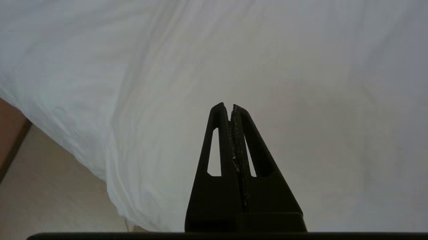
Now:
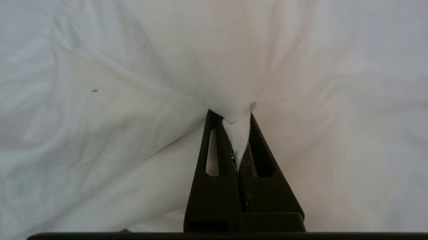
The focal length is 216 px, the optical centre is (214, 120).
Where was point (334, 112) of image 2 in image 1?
[292, 127]
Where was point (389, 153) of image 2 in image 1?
[346, 161]
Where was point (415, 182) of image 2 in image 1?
[376, 189]
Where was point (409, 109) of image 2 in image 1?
[362, 118]
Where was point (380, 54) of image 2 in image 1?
[330, 69]
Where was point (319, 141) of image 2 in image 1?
[282, 152]
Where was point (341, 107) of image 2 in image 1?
[298, 122]
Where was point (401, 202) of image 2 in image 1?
[364, 206]
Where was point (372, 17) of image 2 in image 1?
[321, 35]
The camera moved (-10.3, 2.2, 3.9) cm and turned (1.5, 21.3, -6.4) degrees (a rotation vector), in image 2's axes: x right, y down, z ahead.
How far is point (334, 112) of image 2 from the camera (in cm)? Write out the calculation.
Match in image 1: (292, 127)
Lens distortion: small
Corrected for the turn = (292, 127) rotated by (-1.5, -21.3, 6.4) degrees = (207, 136)
Parallax in x = 207 - 334 = -127 px
Pixels from centre = 207 - 214 = -7 px
Depth = (focal length * move right - pixels from centre * move ahead) / parallax = (216 * (-10.3) - (-7) * 3.9) / (-127) = (-2224.8 - (-27.3)) / (-127) = -2197.5 / (-127) = 17.3 cm
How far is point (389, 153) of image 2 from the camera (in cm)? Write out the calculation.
Match in image 1: (346, 161)
Lens distortion: small
Corrected for the turn = (346, 161) rotated by (-1.5, -21.3, 6.4) degrees = (248, 170)
Parallax in x = 248 - 389 = -141 px
Pixels from centre = 248 - 214 = 34 px
Depth = (focal length * move right - pixels from centre * move ahead) / parallax = (216 * (-10.3) - 34 * 3.9) / (-141) = (-2224.8 - 132.6) / (-141) = -2357.4 / (-141) = 16.7 cm
